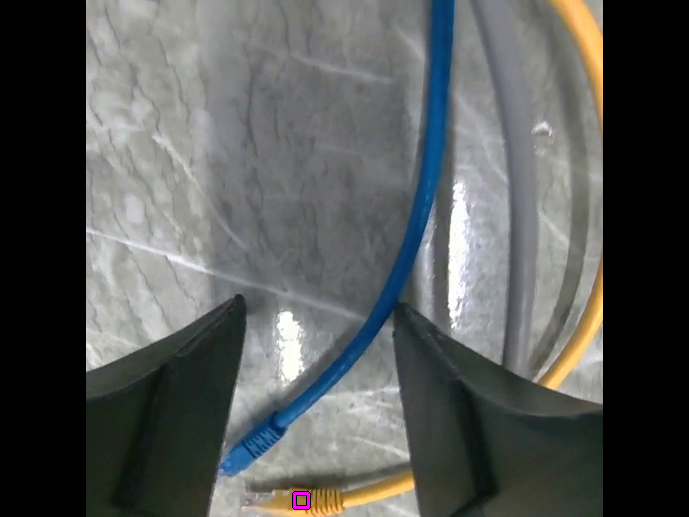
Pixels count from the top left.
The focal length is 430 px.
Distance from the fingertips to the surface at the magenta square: 9 cm.
